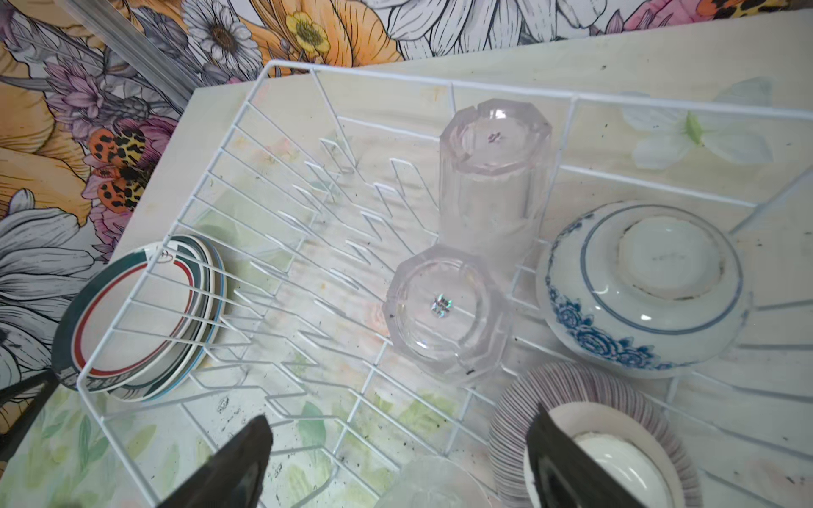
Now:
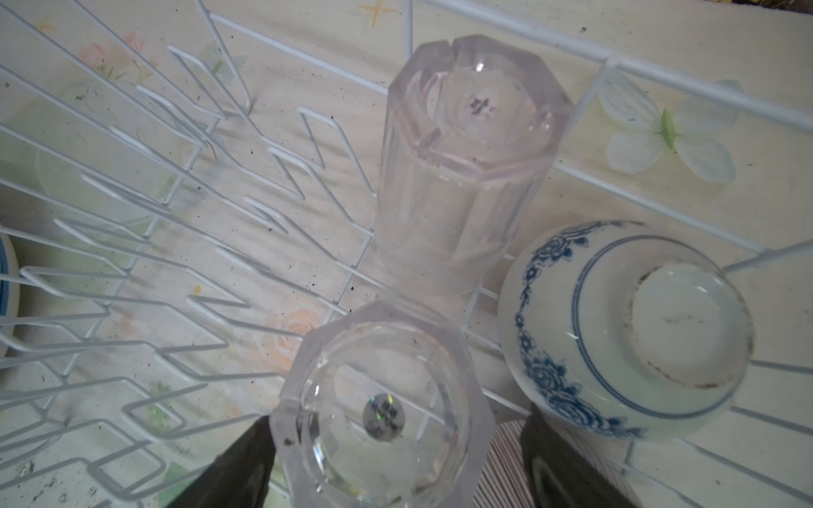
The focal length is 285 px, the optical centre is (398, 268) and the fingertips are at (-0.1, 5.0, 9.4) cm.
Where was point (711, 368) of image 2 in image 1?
[691, 287]
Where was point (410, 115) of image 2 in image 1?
[451, 149]
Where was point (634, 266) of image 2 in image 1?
[622, 223]
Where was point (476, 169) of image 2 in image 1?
[489, 169]
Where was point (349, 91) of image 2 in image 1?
[420, 145]
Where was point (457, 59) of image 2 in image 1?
[480, 115]
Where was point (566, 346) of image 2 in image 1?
[579, 288]
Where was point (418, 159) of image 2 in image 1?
[457, 171]
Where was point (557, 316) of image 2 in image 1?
[571, 268]
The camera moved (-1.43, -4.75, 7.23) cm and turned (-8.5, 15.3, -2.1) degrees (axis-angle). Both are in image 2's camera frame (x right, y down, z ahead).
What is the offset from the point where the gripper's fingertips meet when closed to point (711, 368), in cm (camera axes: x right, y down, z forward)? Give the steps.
Match in image 1: (691, 287)
Lens distortion: small
Corrected for the turn = (691, 287) rotated by (8.5, -15.3, 2.1) degrees = (566, 252)
Shift in x = 566 - 711 = -145 px
Pixels from centre = 566 - 398 = 168 px
Depth = (focal length * move right - pixels from centre * move ahead) / shift = (285 * (-1.43) - 168 * 7.23) / (-145) = (-407.55 - 1214.64) / (-145) = -1622.19 / (-145) = 11.2 cm
Right of the camera ~ 12.4 cm
Down from the camera ~ 3.6 cm
From the fingertips = (right, down, depth) - fingertips = (12.4, 3.6, 11.2) - (-0.1, 5.0, 9.4) = (12.5, -1.4, 1.8) cm
Between the fingers? no
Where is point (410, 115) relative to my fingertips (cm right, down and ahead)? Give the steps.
Match in image 1: (451, 149)
Lens distortion: small
Corrected for the turn = (451, 149) rotated by (8.5, -15.3, 2.1) degrees = (381, 99)
Shift in x = 381 - 410 = -29 px
Pixels from centre = 381 - 398 = -17 px
Depth = (focal length * move right - pixels from centre * move ahead) / shift = (285 * (-1.43) - (-17) * 7.23) / (-29) = (-407.55 - (-122.91)) / (-29) = -284.64 / (-29) = 9.8 cm
Right of the camera ~ 0.4 cm
Down from the camera ~ -5.0 cm
From the fingertips = (right, down, depth) - fingertips = (0.4, -5.0, 9.8) - (-0.1, 5.0, 9.4) = (0.5, -10.0, 0.4) cm
Between the fingers? no
